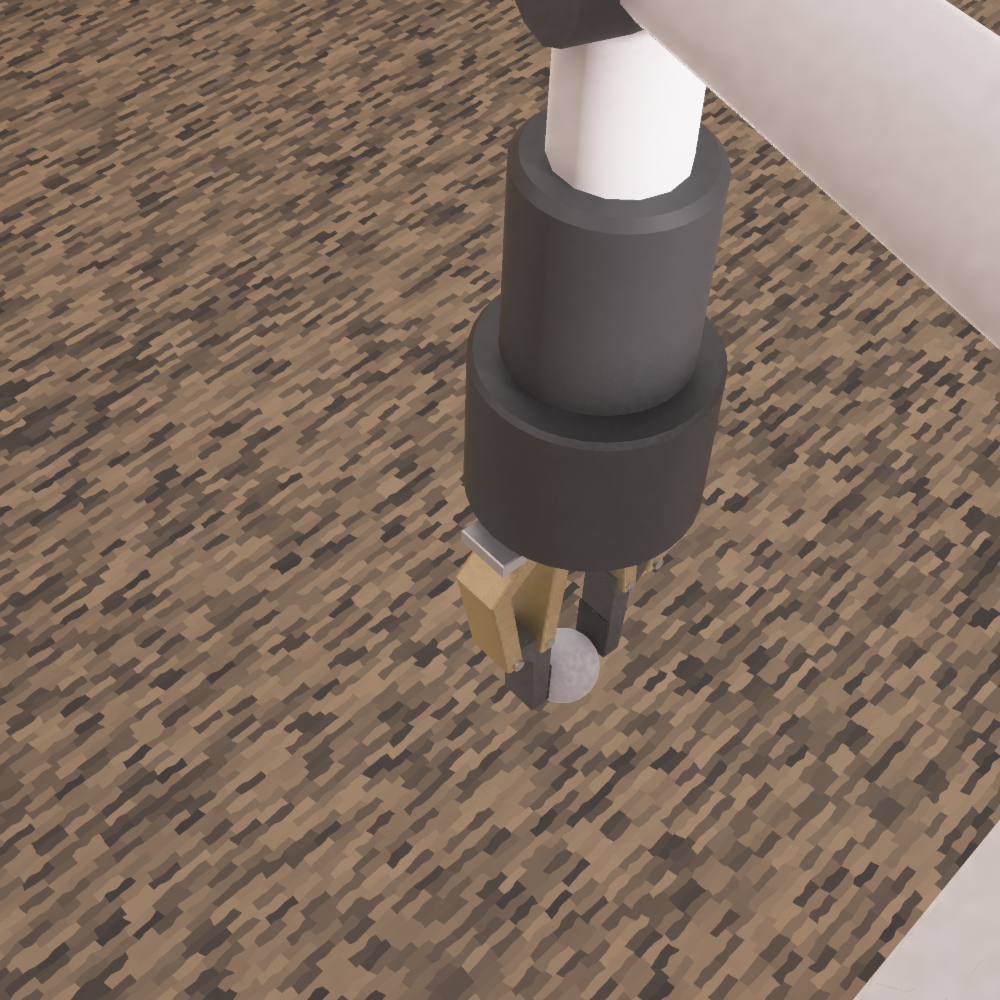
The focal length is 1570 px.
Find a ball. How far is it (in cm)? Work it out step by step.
Position in the image: (572, 666)
Edge pixels: (573, 700), (576, 631)
Span in pixels = √((576 − 573)² + (700 − 631)²) = 69 px
True span ≈ 2.6 cm
Distance from the camera = focal length × true span / span in pixels = 1570 × 2.6 / 69 = 59.2 cm
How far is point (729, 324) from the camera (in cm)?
226.5
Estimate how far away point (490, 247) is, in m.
2.382
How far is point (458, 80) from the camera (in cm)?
270.0
